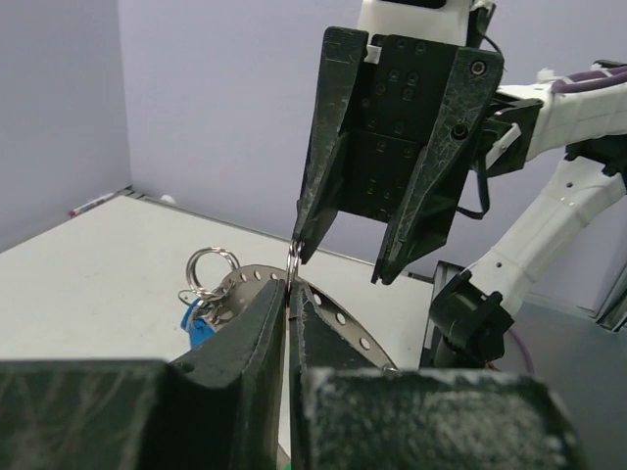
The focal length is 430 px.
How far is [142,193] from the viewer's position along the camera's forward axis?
1027mm

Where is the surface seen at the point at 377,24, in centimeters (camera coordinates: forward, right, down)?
(22.6, 3.4, -11.1)

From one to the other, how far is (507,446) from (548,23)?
75.1 cm

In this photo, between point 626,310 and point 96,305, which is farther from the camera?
point 626,310

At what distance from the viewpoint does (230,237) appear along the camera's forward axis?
84.1 centimetres

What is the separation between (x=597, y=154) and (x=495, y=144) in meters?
0.24

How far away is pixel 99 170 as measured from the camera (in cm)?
92.2

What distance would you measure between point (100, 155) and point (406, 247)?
902mm

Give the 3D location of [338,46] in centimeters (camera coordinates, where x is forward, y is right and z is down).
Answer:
(21.4, 1.3, -9.5)

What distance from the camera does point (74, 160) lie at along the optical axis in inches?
33.42

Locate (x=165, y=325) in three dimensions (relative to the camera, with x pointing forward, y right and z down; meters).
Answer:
(0.601, -0.213, 0.130)

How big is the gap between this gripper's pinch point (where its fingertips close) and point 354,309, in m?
0.55

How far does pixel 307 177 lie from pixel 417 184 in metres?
0.05

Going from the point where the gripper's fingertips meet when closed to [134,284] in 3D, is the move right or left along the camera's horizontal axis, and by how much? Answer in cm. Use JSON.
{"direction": "left", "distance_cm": 27.9}

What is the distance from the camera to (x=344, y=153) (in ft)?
0.73

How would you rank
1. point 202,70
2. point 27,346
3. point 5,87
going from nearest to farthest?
point 27,346 < point 5,87 < point 202,70

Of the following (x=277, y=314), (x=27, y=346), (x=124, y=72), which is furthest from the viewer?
(x=124, y=72)

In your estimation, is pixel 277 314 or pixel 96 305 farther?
pixel 96 305

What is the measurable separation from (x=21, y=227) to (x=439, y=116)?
32.83 inches

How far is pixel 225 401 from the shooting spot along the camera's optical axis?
48 millimetres

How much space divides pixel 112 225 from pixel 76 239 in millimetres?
75

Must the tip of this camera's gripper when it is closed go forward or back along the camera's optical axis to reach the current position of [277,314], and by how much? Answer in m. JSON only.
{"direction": "back", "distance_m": 0.035}

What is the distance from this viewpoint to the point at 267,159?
875 millimetres

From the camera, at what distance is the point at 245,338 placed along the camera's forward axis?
9.0 centimetres

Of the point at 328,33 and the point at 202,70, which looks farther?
the point at 202,70

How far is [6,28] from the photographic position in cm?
64.7

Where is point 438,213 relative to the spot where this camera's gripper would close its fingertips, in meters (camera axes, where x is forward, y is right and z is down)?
(0.075, 0.074, -0.030)
